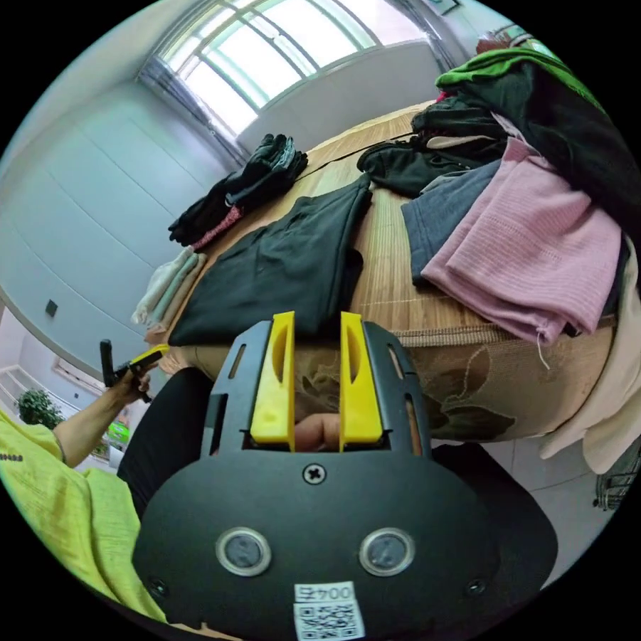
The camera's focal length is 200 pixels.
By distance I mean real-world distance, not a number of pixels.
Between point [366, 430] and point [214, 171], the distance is 311 centimetres.
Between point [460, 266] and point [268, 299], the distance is 27 centimetres.
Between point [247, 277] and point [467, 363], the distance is 41 centimetres.
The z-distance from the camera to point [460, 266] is 14 centimetres.
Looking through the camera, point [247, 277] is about 41 centimetres away.
